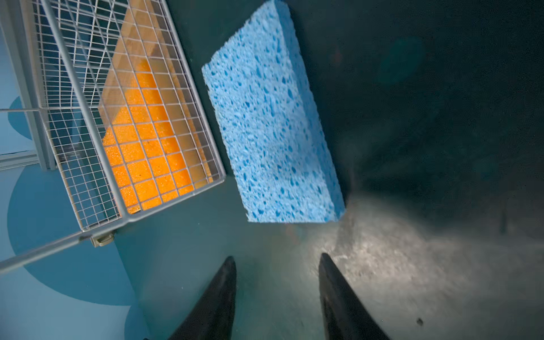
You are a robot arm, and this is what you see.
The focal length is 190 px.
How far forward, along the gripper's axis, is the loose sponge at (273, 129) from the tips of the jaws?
~4.9 centimeters.
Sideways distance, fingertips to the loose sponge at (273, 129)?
Right: 0.2 centimeters.
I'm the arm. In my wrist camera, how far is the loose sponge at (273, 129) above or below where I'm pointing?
Up: 4.9 centimeters.
